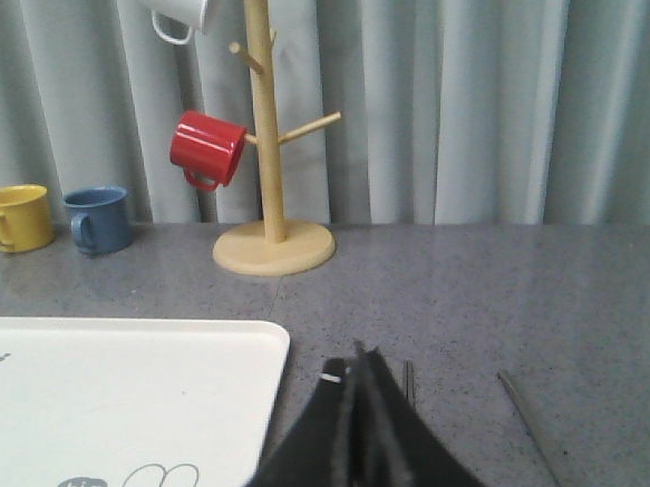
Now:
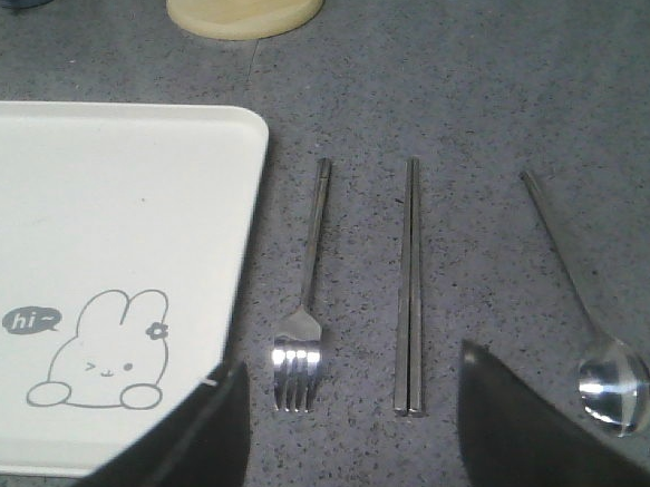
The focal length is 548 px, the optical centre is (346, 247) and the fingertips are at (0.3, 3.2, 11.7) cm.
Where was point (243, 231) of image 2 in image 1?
[265, 416]
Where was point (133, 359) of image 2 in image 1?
out of view
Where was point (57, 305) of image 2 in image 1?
[104, 477]
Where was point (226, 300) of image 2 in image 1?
[248, 472]
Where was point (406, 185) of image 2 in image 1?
[402, 381]
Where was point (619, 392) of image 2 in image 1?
out of view
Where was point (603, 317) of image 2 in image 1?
out of view
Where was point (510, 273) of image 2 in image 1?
[492, 452]
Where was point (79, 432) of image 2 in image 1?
out of view
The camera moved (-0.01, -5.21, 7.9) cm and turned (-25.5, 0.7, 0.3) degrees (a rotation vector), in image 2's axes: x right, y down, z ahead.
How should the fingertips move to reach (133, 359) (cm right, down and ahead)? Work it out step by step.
Same point in image 1: out of view, so can't triangulate
Estimated depth ≈ 29.0 cm
Right of the camera = (x - centre x) × depth / focal length = (133 - 346) × 29.0 / 548 = -11.3 cm
Down from the camera = (y - centre y) × depth / focal length = (359 - 247) × 29.0 / 548 = 5.9 cm
From the fingertips = (right, down, depth) - fingertips = (-11.3, 5.9, 29.0) - (0.3, 3.2, 11.7) = (-11.6, 2.7, 17.3) cm
If I closed now, would that point be between the fingertips? no
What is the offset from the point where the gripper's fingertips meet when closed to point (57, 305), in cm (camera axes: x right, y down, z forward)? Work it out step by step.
Same point in image 1: (104, 477)
Lens distortion: small
Without the rotation = (104, 477) rotated by (25.5, -0.7, -0.3) degrees = (116, 222)
Disparity in y = 222 - 305 = -83 px
Pixels from centre = 222 - 247 = -25 px
Depth = (focal length × move down - pixels from centre × move ahead) / disparity = (548 × (-5.21) - (-25) × 7.9) / (-83) = (-2855.08 - (-197.5)) / (-83) = -2657.58 / (-83) = 32.0 cm
Right of the camera ≈ -16.7 cm
Down from the camera ≈ 3.4 cm
From the fingertips = (right, down, depth) - fingertips = (-16.7, 3.4, 32.0) - (0.3, 3.2, 11.7) = (-17.0, 0.2, 20.3) cm
If I closed now, would that point be between the fingertips? no
